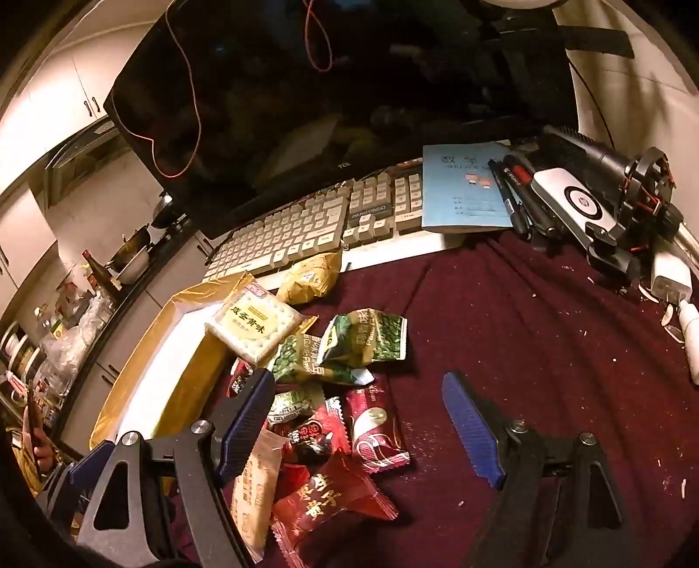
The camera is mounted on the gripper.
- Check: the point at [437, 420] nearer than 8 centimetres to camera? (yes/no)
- no
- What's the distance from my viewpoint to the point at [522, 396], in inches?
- 4.9 inches, roughly.
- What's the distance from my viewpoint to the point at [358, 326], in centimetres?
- About 17.9 centimetres.
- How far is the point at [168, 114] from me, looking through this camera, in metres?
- Estimated at 0.279 metres.
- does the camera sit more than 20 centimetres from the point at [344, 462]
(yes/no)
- no
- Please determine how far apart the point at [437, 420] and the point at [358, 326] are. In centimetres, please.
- Just about 8.0 centimetres.
